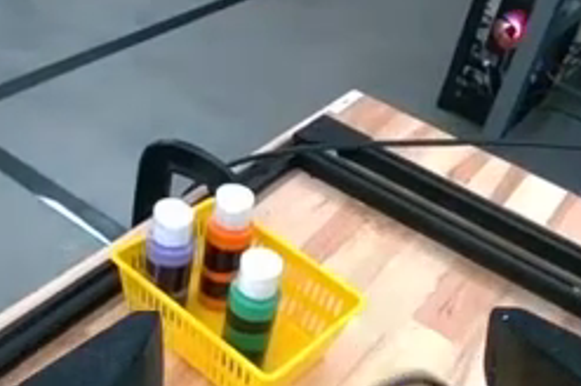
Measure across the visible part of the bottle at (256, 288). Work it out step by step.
Real size ≈ 7.1 cm
Edge pixels: (241, 350), (266, 250)
Size in pixels = √((266 - 241)² + (350 - 250)²) = 103 px
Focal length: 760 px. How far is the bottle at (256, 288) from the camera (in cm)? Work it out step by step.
Depth = focal length × real size / size in pixels = 760 × 7.1 / 103 = 52.4 cm
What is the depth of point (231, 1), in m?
3.213
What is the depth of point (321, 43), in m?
3.036
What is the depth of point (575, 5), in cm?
230.9
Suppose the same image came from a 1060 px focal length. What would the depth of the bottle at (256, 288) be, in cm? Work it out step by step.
Depth = focal length × real size / size in pixels = 1060 × 7.1 / 103 = 73.1 cm
